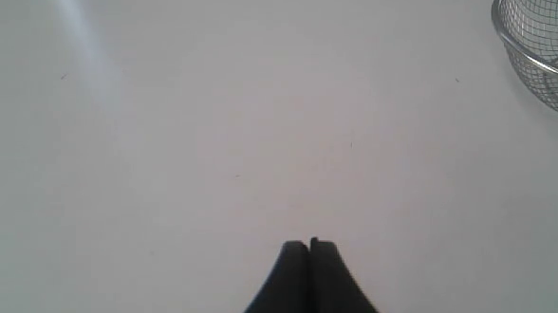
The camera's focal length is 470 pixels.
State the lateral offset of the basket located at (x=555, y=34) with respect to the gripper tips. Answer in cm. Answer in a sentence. The arm's lateral step to align the jaws with the basket located at (x=555, y=34) is 23.1 centimeters to the right.
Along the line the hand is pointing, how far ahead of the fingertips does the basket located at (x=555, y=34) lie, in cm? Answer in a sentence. For the fingertips to be even with the basket located at (x=555, y=34), the arm must advance 34.2 centimeters.
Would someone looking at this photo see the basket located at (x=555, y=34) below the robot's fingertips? No.
